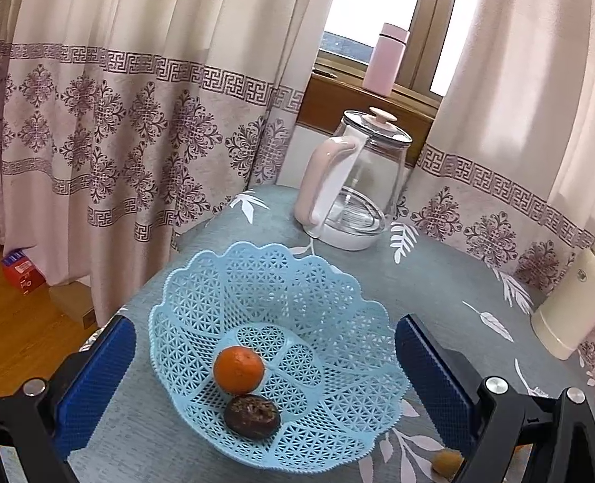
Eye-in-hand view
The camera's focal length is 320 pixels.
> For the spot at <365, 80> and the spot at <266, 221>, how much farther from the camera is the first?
148 mm
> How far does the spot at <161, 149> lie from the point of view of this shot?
658 mm
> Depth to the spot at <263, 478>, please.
187 mm
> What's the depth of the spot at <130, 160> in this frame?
699 mm
